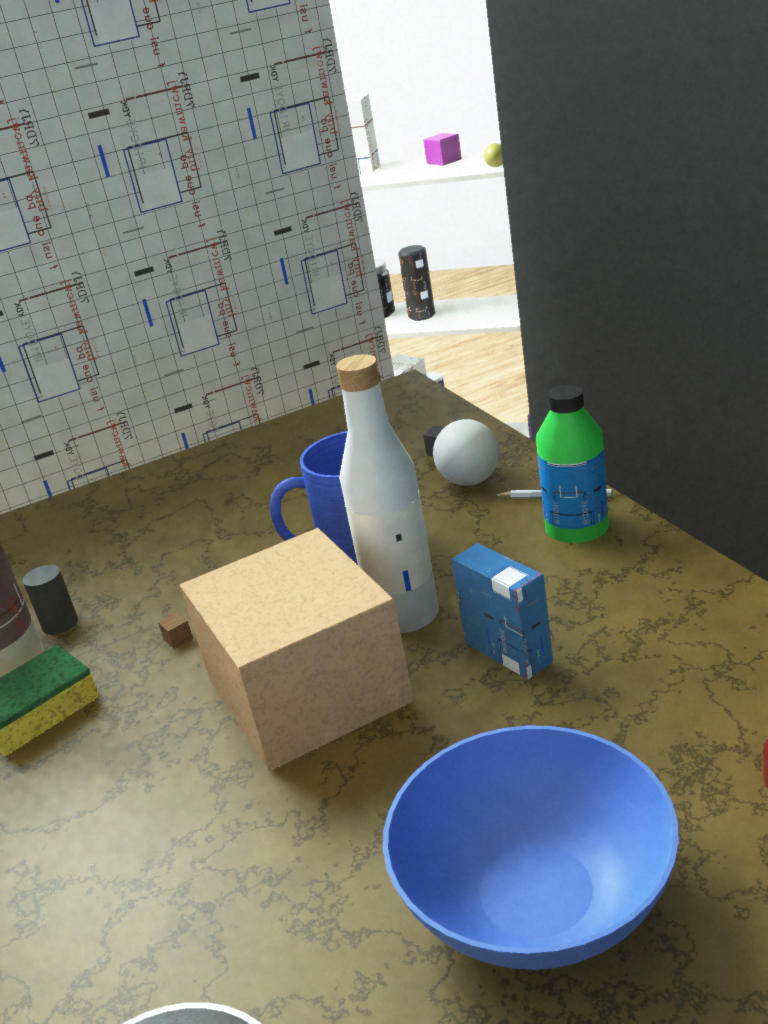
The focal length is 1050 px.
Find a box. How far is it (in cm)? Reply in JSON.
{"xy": [503, 609], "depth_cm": 78.2}
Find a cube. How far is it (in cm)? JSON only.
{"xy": [175, 630], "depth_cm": 90.5}
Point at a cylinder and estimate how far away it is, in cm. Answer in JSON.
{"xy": [50, 599], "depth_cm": 94.4}
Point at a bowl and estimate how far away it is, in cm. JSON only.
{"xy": [531, 845], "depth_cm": 65.7}
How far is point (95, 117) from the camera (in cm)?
116.8
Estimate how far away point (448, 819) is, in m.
0.66
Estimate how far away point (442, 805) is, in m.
0.66
